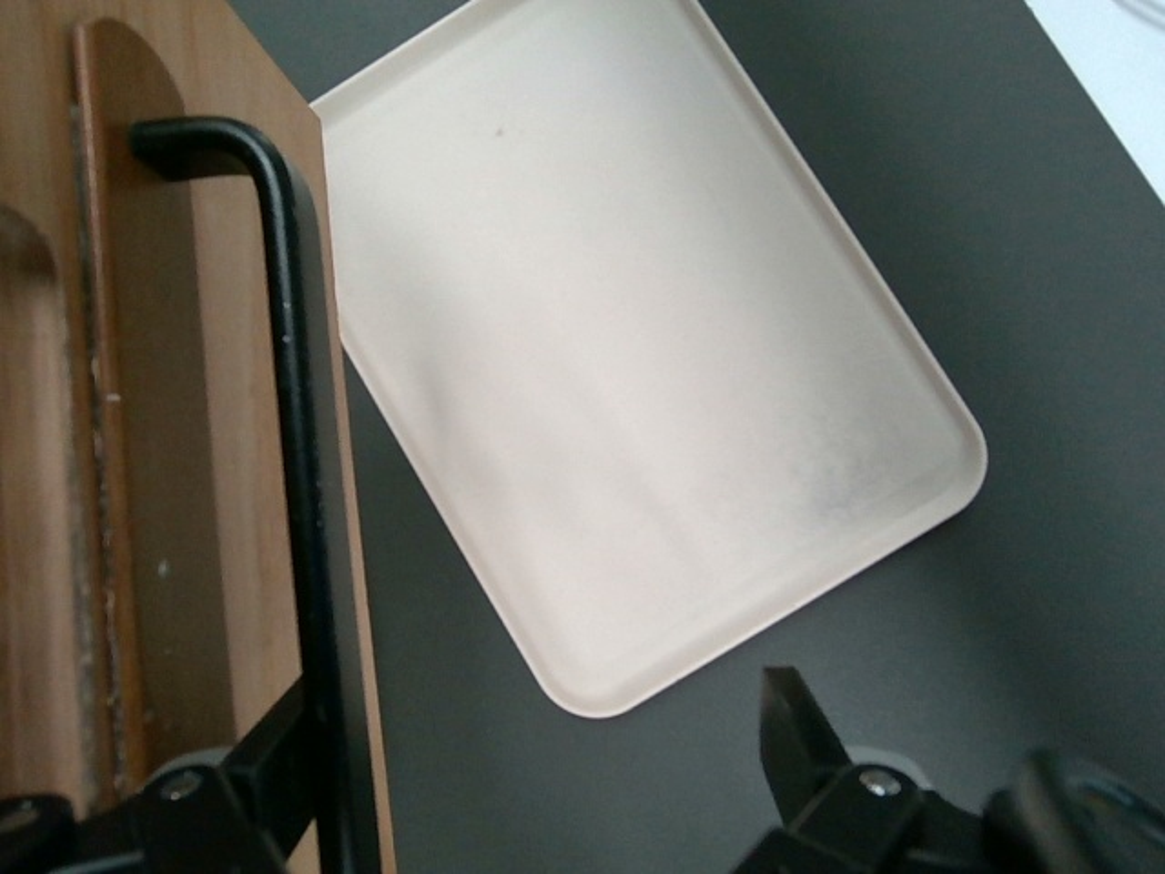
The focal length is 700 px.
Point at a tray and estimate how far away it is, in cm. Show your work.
Position in the image: (668, 410)
Edges: (403, 443), (822, 193)
Apparent size = √((822 − 403)² + (443 − 193)²) = 488 px
Physical size ≈ 27.2 cm
Distance from the camera = focal length × physical size ÷ apparent size = 700 × 27.2 ÷ 488 = 39.0 cm
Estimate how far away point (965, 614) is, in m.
0.373
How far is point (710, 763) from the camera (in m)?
0.379
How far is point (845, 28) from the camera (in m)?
0.392
